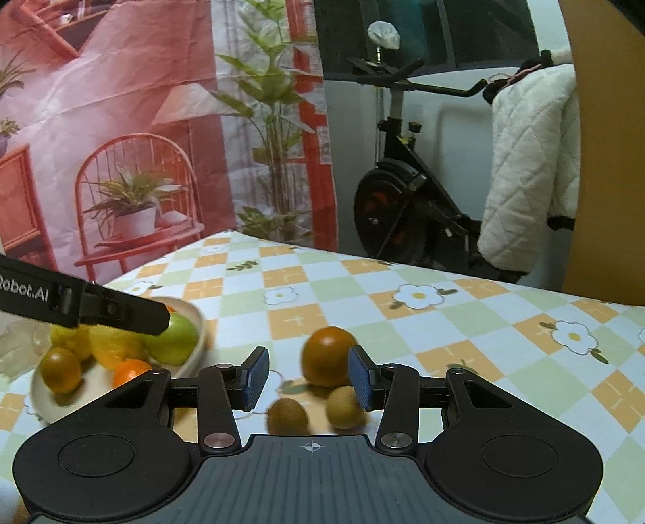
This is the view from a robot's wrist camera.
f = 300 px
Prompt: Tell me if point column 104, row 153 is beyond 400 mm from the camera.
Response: Yes.

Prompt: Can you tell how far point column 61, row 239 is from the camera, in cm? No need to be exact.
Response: 71 cm from the camera.

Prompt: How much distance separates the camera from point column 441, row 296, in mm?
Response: 310 mm from the camera.

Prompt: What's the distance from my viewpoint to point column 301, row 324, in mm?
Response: It's about 291 mm away.

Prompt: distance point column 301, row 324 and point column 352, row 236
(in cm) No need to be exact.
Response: Looks like 135 cm.

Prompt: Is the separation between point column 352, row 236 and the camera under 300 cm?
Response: Yes.

